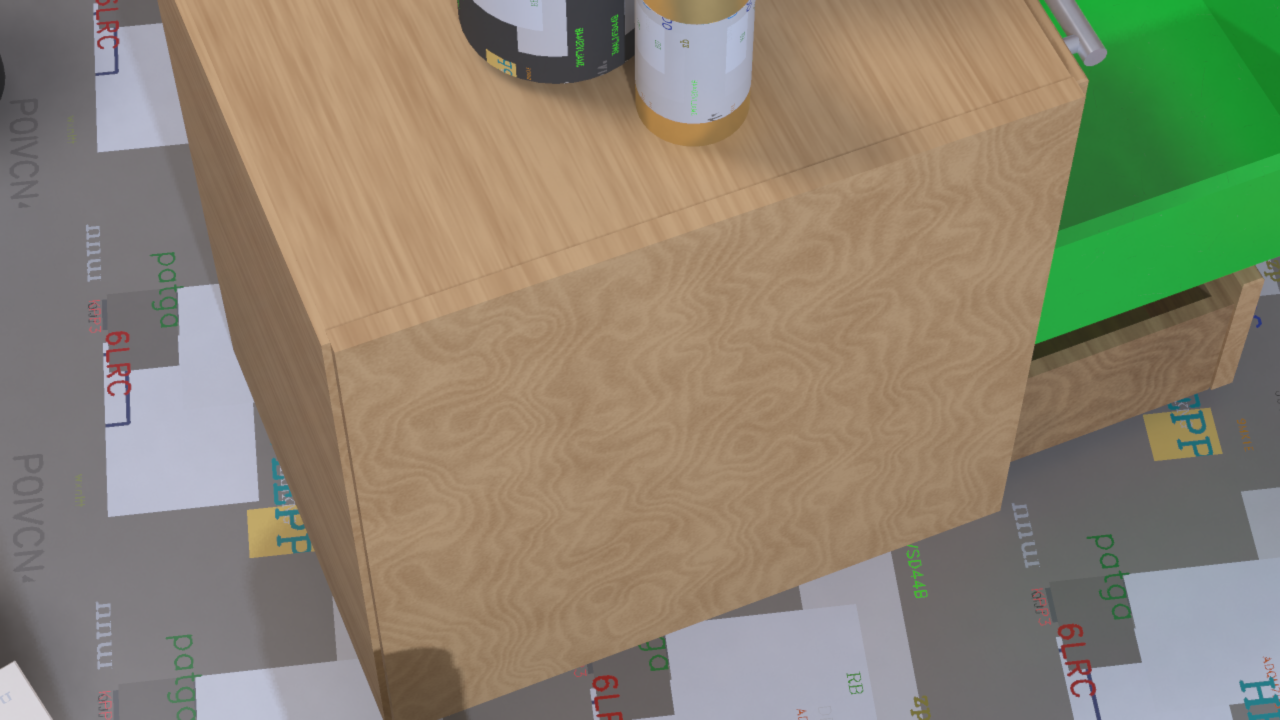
the point at column 17, row 96 z-depth ... 158 centimeters
range to the point at column 653, row 630 ... 140 centimeters
the point at column 889, row 452 depth (from camera) ... 135 centimeters
the point at column 845, row 362 observed depth ... 126 centimeters
depth at the point at column 1243, row 337 ... 143 centimeters
camera depth of the point at column 59, row 439 ... 147 centimeters
